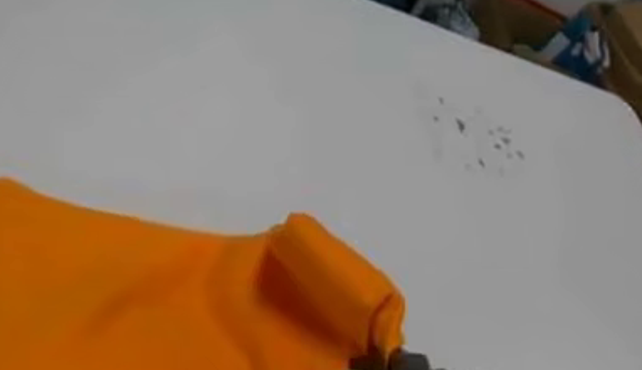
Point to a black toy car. I'd need a view that shows the black toy car, and this one doesn't.
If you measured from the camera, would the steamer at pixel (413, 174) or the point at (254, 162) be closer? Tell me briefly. I don't see the steamer anywhere in the frame.
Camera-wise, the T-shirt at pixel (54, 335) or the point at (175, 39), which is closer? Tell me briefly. The T-shirt at pixel (54, 335).
